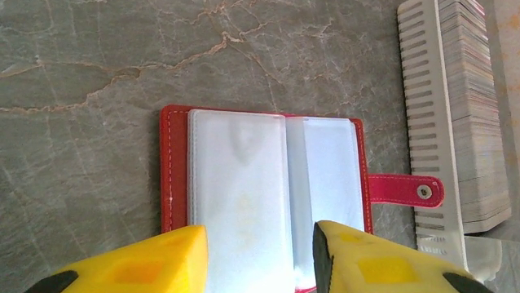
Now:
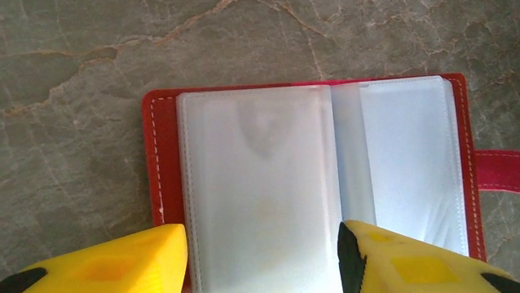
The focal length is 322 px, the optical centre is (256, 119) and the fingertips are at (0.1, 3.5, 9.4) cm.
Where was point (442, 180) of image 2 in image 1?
[350, 193]
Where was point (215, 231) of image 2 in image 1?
[210, 217]
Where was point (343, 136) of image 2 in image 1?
[292, 154]
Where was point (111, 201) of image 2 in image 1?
[126, 192]
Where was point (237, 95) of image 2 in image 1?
[229, 115]
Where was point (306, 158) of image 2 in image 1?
[270, 167]
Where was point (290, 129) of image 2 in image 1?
[261, 144]
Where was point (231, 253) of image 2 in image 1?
[219, 235]
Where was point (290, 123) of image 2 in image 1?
[261, 140]
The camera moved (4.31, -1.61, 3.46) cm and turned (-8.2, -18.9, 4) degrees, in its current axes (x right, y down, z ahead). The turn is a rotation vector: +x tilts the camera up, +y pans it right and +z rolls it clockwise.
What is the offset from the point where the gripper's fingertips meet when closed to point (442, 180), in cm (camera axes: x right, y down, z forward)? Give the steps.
Match in image 1: (350, 193)
Lens distortion: small
Corrected for the turn = (350, 193) rotated by (8.2, 18.9, -4) degrees = (483, 142)
Shift in x = 483 − 442 = 41 px
Pixels from centre = 483 − 256 = 227 px
Depth = (focal length × move right − pixels from centre × move ahead) / shift = (322 × 4.31 − 227 × 3.46) / 41 = (1387.82 − 785.42) / 41 = 602.4 / 41 = 14.7 cm
Right of the camera = (x − centre x) × depth / focal length = (442 − 256) × 14.7 / 322 = 8.5 cm
Down from the camera = (y − centre y) × depth / focal length = (180 − 119) × 14.7 / 322 = 2.8 cm
From the fingertips = (right, down, depth) − fingertips = (8.5, 2.8, 14.7) − (0.1, 3.5, 9.4) = (8.4, -0.7, 5.3) cm
Between the fingers? no
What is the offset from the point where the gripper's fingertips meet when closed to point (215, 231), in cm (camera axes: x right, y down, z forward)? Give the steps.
Match in image 1: (210, 217)
Lens distortion: small
Corrected for the turn = (210, 217) rotated by (8.2, 18.9, -4) degrees = (322, 168)
Shift in x = 322 − 215 = 107 px
Pixels from centre = 322 − 256 = 66 px
Depth = (focal length × move right − pixels from centre × move ahead) / shift = (322 × 4.31 − 66 × 3.46) / 107 = (1387.82 − 228.36) / 107 = 1159.46 / 107 = 10.8 cm
Right of the camera = (x − centre x) × depth / focal length = (215 − 256) × 10.8 / 322 = -1.4 cm
Down from the camera = (y − centre y) × depth / focal length = (231 − 119) × 10.8 / 322 = 3.8 cm
From the fingertips = (right, down, depth) − fingertips = (-1.4, 3.8, 10.8) − (0.1, 3.5, 9.4) = (-1.5, 0.3, 1.4) cm
Between the fingers? maybe
